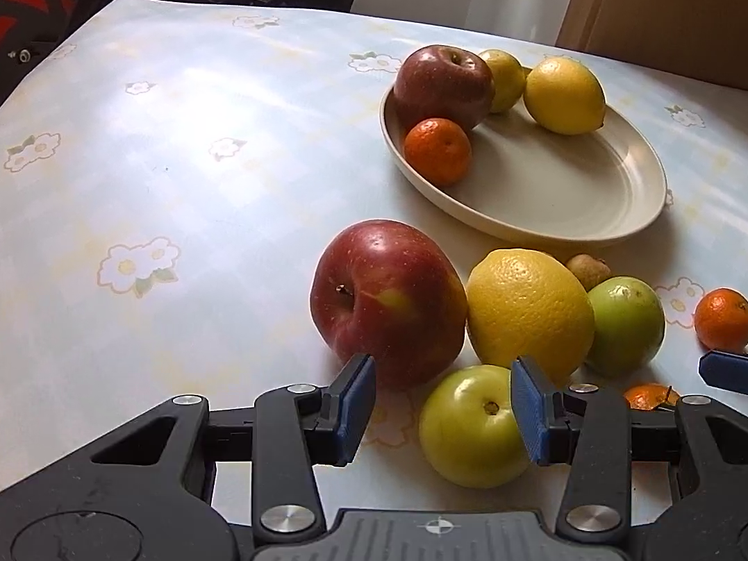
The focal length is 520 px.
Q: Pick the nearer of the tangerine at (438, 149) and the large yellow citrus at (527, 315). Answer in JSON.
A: {"estimate": "large yellow citrus"}
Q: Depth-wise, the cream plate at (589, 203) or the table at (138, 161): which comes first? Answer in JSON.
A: {"estimate": "table"}
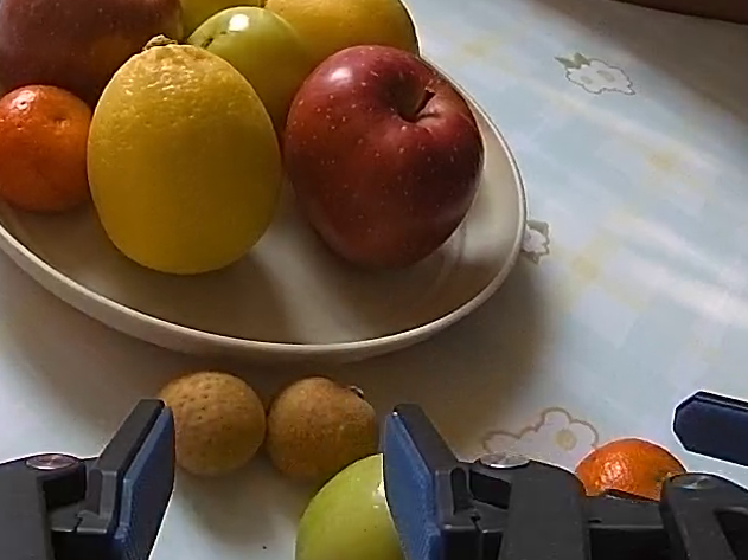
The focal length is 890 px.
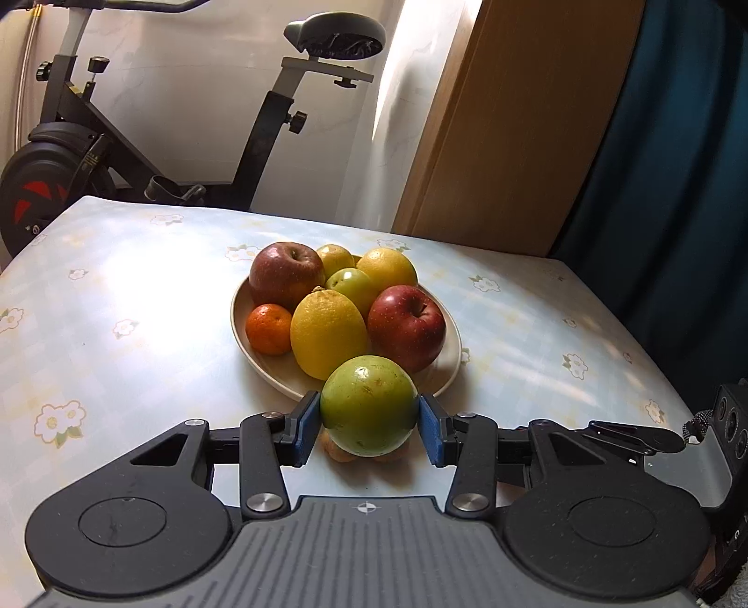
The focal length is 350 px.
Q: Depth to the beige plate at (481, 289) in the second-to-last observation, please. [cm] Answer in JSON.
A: {"estimate_cm": 26}
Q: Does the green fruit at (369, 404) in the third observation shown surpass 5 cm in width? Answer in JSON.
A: {"estimate": false}
